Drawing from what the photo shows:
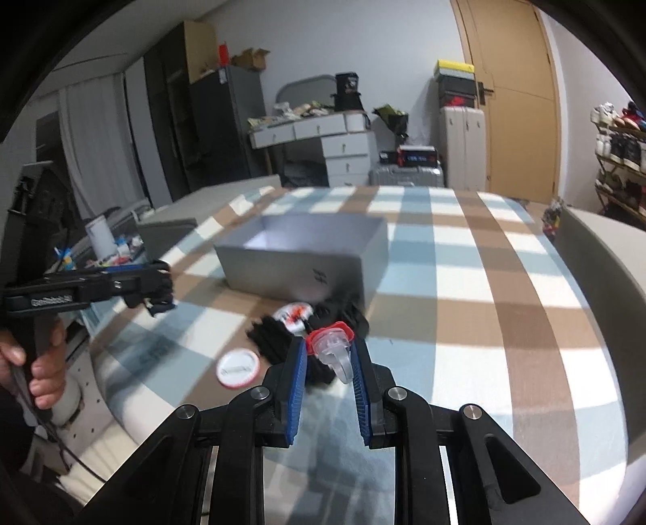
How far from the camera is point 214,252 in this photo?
0.420 metres

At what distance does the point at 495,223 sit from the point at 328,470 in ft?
1.456

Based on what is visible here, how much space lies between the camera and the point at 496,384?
14.5cm

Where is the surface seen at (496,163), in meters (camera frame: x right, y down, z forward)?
(1.449, -1.016, 1.623)

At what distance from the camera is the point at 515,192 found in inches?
66.20

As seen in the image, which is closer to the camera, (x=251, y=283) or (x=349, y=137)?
(x=251, y=283)

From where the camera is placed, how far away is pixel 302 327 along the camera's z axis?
225 mm

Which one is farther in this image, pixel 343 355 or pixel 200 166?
pixel 200 166

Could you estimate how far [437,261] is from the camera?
0.294m

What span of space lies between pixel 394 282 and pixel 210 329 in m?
0.211

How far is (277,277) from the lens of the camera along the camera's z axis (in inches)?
9.98

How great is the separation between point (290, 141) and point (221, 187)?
1166 millimetres

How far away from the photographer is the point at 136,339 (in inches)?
9.58

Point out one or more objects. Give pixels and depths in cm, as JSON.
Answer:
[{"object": "printed round badge", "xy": [293, 313], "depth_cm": 24.2}, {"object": "box", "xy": [299, 267], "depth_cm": 23.3}]

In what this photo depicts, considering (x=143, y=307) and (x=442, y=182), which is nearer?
(x=143, y=307)

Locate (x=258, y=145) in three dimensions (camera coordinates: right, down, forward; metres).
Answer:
(-0.590, -1.114, 1.787)

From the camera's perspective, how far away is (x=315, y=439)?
0.460ft

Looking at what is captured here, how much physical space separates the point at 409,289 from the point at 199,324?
0.239 meters
